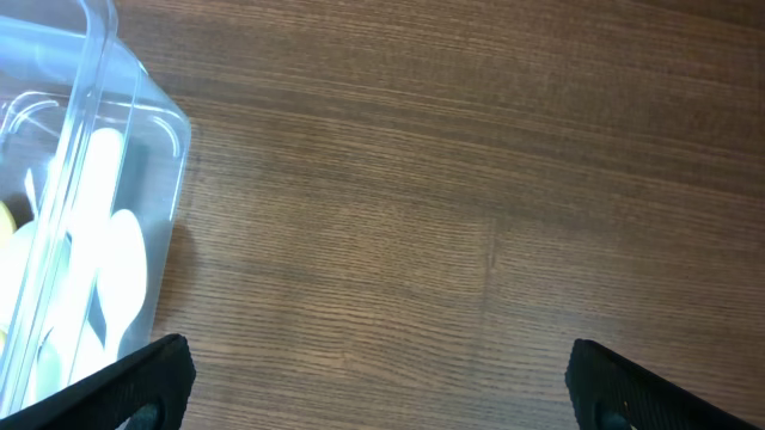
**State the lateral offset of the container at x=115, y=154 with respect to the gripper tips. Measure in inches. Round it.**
left: 6in

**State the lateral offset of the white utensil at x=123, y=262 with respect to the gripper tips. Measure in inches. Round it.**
left: 5in

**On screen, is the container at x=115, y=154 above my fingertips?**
yes

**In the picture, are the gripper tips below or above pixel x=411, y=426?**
above

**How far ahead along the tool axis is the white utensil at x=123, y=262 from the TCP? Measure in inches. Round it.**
4in

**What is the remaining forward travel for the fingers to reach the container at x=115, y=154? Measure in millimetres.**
137mm

